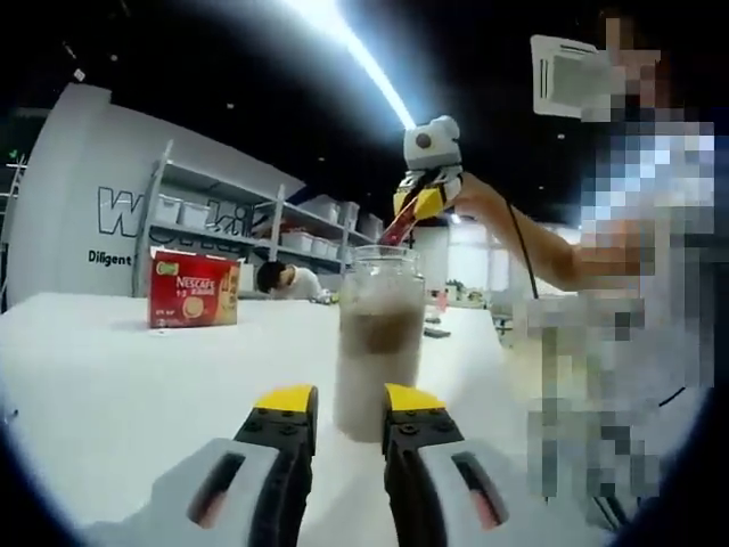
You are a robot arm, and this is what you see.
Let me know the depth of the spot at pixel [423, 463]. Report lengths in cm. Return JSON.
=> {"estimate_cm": 4.8}
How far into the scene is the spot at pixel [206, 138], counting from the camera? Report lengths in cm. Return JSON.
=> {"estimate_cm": 219.5}
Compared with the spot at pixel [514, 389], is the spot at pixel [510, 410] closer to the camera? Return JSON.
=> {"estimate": true}
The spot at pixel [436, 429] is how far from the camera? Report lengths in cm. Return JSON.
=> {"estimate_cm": 6.5}
